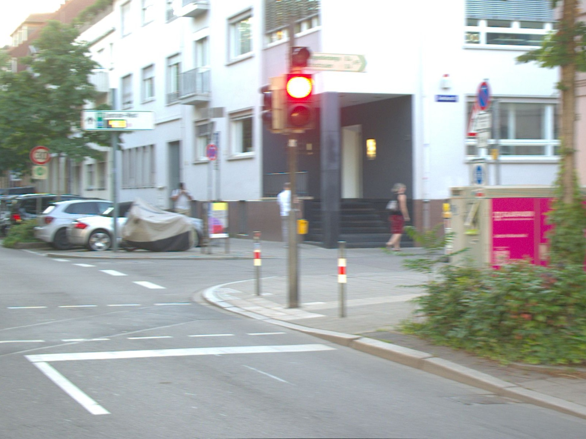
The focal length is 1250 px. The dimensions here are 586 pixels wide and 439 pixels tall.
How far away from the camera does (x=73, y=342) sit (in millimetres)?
13477

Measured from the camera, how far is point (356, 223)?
35096mm

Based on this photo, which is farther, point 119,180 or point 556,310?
point 119,180

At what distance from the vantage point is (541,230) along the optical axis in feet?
45.0

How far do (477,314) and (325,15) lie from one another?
22.2 m

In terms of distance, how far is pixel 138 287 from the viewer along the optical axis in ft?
67.1

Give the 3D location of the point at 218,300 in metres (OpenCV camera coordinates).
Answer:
(-1.12, 1.21, 18.81)

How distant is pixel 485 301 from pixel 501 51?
75.0ft

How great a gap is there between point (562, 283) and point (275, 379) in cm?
273

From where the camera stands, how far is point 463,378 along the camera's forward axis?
1098 cm

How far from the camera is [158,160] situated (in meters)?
52.8

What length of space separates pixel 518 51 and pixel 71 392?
25736mm

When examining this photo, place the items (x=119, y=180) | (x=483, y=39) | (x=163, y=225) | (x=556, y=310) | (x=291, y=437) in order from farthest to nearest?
(x=119, y=180) → (x=483, y=39) → (x=163, y=225) → (x=556, y=310) → (x=291, y=437)

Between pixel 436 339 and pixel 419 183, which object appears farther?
pixel 419 183

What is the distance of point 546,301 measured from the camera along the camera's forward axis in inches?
434

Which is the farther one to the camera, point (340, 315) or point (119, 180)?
point (119, 180)

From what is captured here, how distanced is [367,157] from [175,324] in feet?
75.2

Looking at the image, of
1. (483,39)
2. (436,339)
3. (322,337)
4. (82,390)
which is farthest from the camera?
(483,39)

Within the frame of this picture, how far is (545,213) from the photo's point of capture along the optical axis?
13735 mm

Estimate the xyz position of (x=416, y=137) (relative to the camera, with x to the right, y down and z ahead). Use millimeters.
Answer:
(3334, -2213, 33802)

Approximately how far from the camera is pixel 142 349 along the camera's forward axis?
12925 millimetres

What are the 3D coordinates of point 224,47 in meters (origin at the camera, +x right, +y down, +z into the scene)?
(-2.33, -5.79, 42.46)

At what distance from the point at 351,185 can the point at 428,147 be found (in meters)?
5.40
